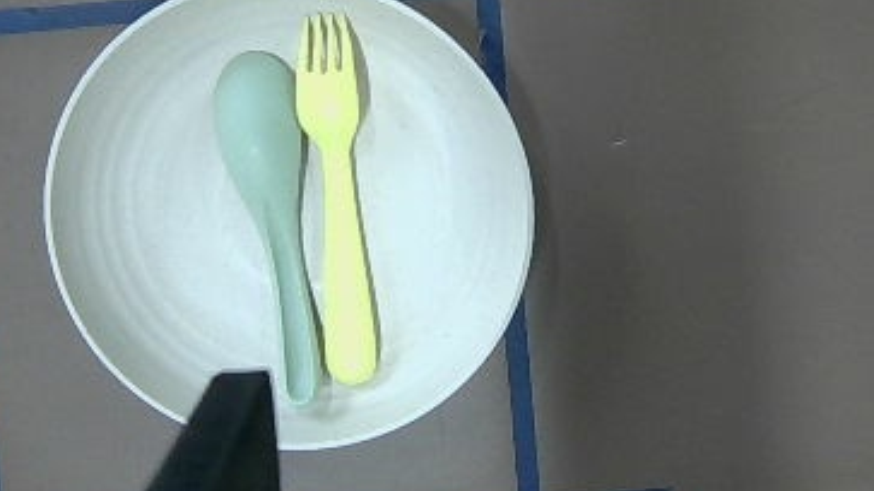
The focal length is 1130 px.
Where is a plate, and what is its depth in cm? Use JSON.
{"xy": [439, 205], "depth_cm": 48.0}
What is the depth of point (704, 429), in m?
0.500
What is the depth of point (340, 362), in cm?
47.5
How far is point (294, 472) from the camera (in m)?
0.500
